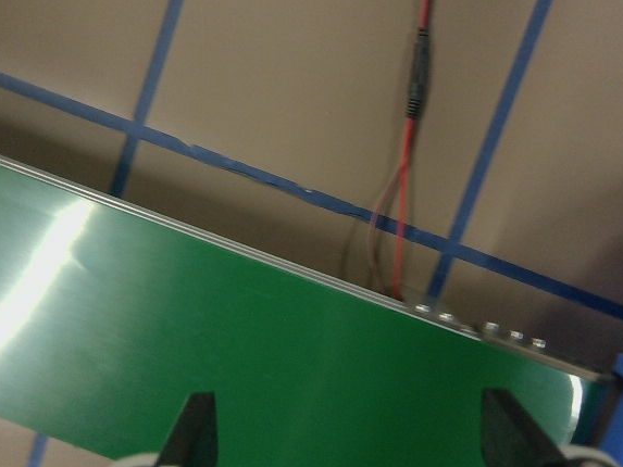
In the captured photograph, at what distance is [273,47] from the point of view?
34.6 centimetres

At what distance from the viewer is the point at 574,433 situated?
0.294 metres

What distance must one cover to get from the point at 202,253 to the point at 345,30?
7.05 inches

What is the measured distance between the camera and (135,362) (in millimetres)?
303

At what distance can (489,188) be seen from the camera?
0.350 m

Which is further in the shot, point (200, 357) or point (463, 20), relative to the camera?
point (463, 20)

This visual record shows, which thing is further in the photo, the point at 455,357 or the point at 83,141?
the point at 83,141

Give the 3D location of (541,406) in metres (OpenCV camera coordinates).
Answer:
(0.133, 0.100, 0.292)

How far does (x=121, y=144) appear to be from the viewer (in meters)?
0.360

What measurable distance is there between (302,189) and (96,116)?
0.515 feet

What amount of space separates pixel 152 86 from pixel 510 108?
248mm

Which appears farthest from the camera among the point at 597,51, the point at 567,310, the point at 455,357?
the point at 567,310

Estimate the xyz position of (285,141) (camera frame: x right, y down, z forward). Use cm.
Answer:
(-1.8, -6.5, 35.3)

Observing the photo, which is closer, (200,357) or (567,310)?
(200,357)

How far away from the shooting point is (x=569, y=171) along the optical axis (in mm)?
345

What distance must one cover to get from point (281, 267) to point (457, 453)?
5.93 inches

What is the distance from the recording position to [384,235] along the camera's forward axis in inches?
14.08

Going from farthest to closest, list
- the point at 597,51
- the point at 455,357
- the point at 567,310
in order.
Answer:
1. the point at 567,310
2. the point at 597,51
3. the point at 455,357

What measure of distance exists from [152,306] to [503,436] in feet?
0.726

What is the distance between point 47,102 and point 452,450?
0.357m

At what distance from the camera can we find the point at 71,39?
1.158 feet

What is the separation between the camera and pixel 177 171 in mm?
360

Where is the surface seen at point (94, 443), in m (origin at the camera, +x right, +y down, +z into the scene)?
(-0.132, 0.128, 0.307)
